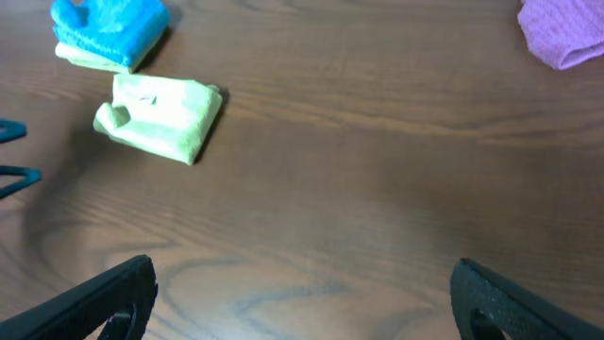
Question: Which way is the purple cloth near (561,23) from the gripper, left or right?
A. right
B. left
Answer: A

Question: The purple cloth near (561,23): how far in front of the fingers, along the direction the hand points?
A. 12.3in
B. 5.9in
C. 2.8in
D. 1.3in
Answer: A

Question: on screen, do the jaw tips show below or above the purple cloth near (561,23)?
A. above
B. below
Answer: B

